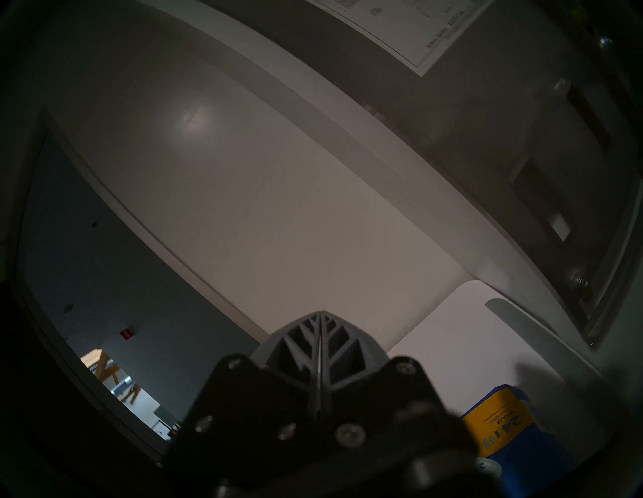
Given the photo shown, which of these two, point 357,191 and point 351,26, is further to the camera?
point 357,191

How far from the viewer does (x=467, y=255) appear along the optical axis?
0.386m

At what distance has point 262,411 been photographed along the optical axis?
61 mm

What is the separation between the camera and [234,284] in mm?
588

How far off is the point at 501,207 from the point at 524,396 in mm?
181

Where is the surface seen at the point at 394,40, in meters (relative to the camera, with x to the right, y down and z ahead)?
(0.061, -0.173, 0.174)

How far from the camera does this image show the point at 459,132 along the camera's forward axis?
0.179m

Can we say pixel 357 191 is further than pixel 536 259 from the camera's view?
Yes

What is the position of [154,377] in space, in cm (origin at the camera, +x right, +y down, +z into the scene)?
(-186.6, 143.4, 242.7)

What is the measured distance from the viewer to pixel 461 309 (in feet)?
1.505

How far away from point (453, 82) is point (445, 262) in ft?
1.415

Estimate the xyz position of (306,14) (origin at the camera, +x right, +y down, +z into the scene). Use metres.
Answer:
(-0.013, -0.200, 0.174)

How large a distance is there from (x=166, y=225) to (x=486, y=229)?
656mm

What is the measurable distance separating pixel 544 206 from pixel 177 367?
2962 mm

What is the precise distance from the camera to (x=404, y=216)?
526 millimetres

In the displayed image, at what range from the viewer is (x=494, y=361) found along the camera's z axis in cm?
31.3

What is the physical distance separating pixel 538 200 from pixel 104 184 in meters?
0.899

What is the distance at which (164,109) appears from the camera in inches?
21.14

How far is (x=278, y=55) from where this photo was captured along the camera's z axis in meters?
0.190

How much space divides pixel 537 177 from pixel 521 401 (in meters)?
0.198

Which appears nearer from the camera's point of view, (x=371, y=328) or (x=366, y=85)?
(x=366, y=85)
